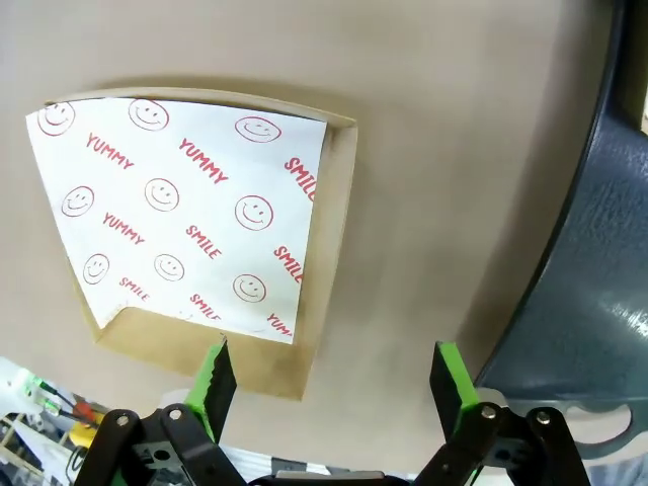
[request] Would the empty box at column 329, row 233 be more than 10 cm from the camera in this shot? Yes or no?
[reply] yes
